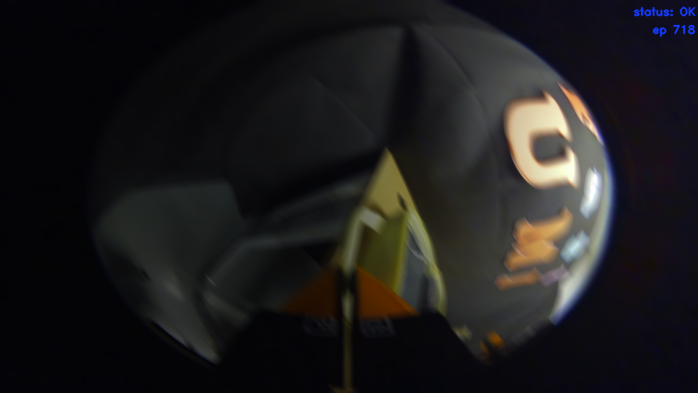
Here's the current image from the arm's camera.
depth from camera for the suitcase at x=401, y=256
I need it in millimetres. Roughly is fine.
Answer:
Approximately 175 mm
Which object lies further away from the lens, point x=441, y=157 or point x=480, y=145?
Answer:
Point x=441, y=157
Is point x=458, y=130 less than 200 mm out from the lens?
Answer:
No
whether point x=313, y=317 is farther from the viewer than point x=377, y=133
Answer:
No
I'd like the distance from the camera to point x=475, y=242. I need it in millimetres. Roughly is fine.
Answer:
Approximately 533 mm
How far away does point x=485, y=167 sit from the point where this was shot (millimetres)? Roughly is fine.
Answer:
Approximately 365 mm
